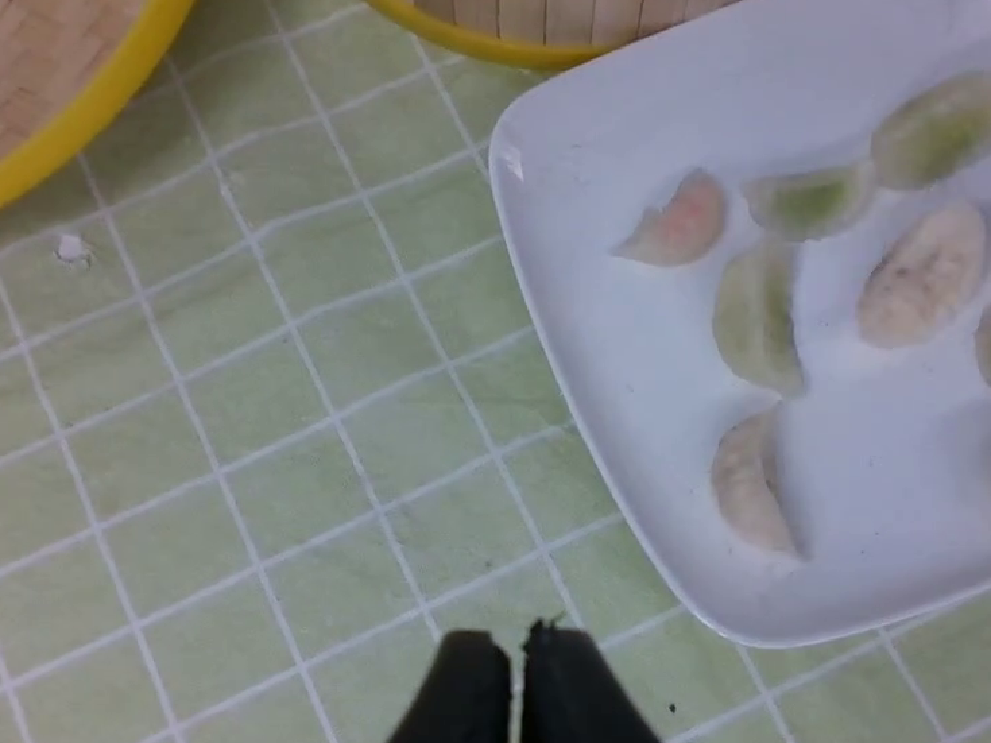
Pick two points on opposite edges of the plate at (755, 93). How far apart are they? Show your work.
Real size: about 23.7 cm
Edge pixels: (746, 2), (973, 591)
Size in pixels = sqrt((973 - 746)^2 + (591 - 2)^2) = 631 px
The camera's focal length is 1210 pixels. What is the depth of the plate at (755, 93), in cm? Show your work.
Distance = focal length * real size / size in pixels = 1210 * 23.7 / 631 = 45.4 cm
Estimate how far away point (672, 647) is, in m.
0.429
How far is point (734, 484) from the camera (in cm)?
42.3
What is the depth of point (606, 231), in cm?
46.6
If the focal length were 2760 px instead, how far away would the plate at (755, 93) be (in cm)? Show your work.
Distance = focal length * real size / size in pixels = 2760 * 23.7 / 631 = 103.7 cm
